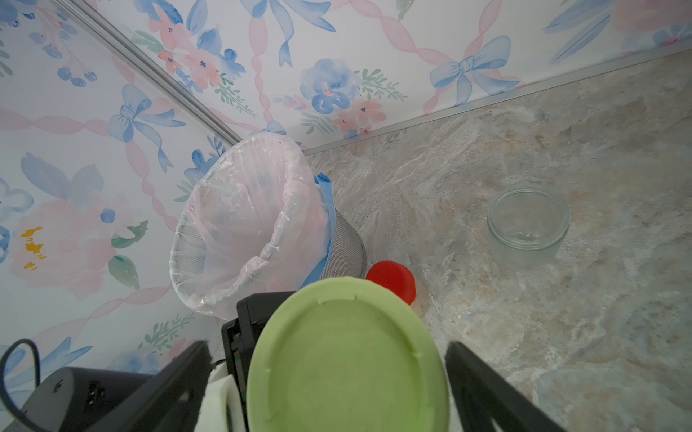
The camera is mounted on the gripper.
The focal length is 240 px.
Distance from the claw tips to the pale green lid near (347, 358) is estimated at 8 mm.
